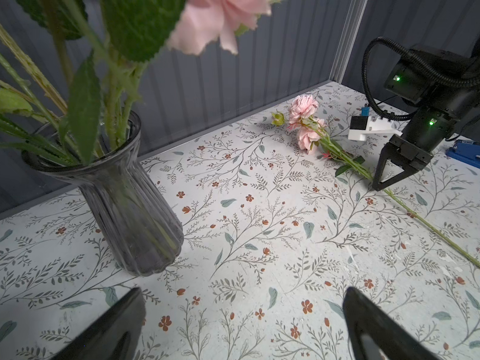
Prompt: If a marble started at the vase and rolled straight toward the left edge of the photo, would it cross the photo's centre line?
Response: no

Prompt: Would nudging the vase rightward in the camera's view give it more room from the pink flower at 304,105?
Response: no

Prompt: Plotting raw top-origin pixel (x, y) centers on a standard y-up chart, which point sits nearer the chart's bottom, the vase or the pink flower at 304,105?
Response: the pink flower

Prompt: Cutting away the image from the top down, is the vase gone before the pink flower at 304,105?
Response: no

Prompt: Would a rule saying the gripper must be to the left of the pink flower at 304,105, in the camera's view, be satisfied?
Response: yes

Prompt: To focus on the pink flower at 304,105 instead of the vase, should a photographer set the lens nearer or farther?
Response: farther

